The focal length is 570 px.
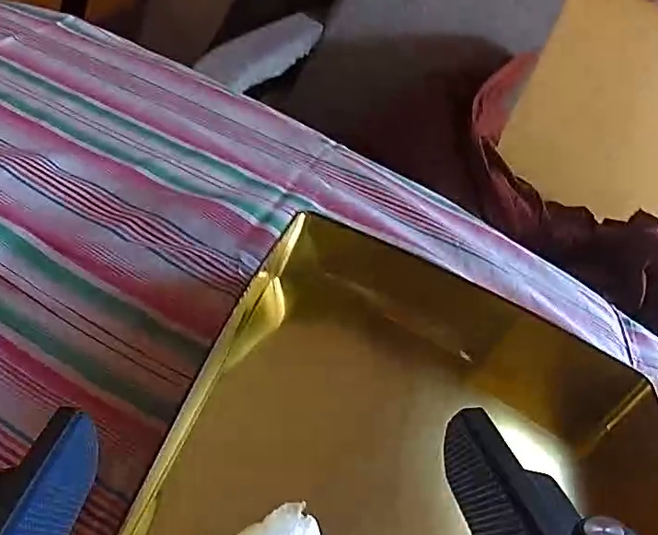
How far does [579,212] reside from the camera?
931mm

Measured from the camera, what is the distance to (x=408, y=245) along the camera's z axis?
0.444 meters

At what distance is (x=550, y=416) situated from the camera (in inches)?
14.08

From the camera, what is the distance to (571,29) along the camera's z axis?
91.3 centimetres

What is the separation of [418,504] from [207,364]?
0.431 feet

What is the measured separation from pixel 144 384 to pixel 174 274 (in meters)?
0.082

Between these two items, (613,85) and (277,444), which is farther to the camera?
(613,85)

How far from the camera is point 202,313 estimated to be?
304mm

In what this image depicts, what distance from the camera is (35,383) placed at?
0.224 m

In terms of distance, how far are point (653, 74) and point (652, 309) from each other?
49.7 centimetres

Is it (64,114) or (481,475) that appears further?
(64,114)

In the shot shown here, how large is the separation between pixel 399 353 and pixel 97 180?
228 mm

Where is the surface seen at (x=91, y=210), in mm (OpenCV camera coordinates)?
(-147, -35, 328)

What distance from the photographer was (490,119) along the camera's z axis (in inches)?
34.23

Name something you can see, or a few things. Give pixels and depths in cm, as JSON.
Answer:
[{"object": "gold tin", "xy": [559, 353], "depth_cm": 35.1}]

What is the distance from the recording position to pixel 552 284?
50.8 centimetres

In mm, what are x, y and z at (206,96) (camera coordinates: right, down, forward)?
(-115, -164, 513)

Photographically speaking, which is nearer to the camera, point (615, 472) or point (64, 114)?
point (615, 472)
